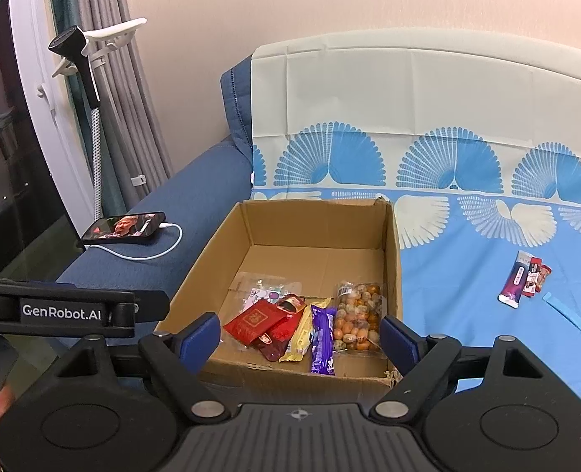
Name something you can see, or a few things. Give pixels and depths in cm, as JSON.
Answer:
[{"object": "blue patterned cloth", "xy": [485, 324], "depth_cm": 40.8}]

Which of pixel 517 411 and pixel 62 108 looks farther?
pixel 62 108

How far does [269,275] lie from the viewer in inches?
21.57

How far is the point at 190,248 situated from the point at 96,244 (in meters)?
0.175

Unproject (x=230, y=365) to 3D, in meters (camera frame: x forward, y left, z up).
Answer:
(0.299, 0.063, -0.132)

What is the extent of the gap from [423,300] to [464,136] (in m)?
0.423

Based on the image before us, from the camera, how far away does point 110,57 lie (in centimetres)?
80.1

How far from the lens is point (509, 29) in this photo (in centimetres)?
58.1

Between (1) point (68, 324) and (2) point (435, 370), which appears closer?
(2) point (435, 370)

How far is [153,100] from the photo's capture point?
3.445 ft

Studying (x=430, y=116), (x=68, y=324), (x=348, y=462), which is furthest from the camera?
(x=430, y=116)

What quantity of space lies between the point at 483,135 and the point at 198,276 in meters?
0.690

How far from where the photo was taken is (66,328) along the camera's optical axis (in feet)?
0.359

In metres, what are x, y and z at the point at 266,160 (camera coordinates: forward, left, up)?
(0.783, 0.062, 0.192)

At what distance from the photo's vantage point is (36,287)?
0.098 meters

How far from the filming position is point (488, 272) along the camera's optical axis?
1.613 feet

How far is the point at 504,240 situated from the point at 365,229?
315 mm

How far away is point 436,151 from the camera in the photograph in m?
0.661
